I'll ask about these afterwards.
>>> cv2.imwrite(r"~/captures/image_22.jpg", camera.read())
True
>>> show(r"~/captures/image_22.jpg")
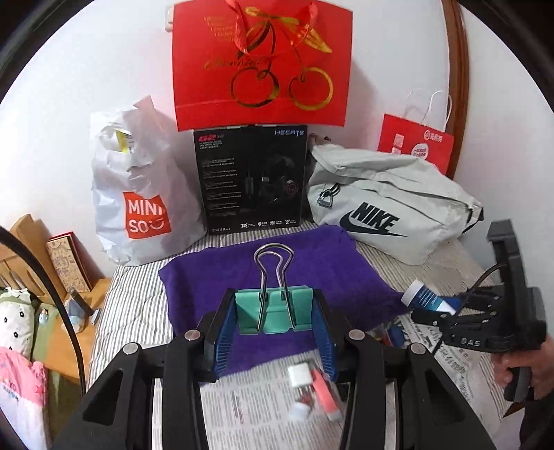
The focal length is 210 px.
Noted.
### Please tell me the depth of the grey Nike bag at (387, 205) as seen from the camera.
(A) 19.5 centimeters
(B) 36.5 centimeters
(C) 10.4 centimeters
B

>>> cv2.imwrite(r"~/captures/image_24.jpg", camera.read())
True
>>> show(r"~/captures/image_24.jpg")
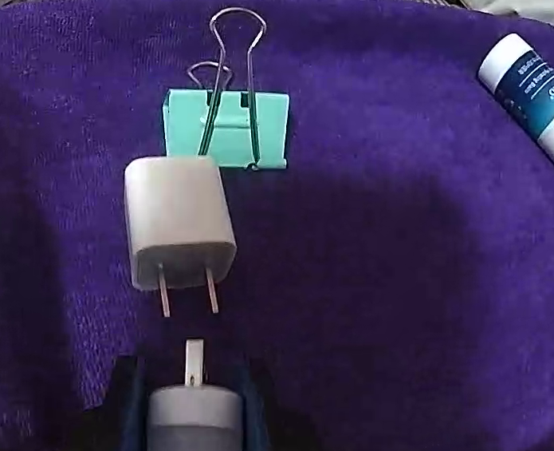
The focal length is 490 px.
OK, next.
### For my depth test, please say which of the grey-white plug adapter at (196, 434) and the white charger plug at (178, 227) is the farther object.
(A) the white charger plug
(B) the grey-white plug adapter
A

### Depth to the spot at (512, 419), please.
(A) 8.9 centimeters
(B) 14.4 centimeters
B

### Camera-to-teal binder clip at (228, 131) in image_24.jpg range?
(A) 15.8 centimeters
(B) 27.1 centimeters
A

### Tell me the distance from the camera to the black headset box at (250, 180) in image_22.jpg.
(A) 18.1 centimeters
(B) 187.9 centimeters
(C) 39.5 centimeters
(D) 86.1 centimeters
C

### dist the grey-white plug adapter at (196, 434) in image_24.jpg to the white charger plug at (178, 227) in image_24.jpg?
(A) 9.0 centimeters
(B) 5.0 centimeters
B

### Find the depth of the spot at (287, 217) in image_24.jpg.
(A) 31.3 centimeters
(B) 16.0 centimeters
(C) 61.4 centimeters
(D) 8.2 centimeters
B

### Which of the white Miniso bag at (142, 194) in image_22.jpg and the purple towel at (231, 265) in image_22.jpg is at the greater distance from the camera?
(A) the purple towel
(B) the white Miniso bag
A

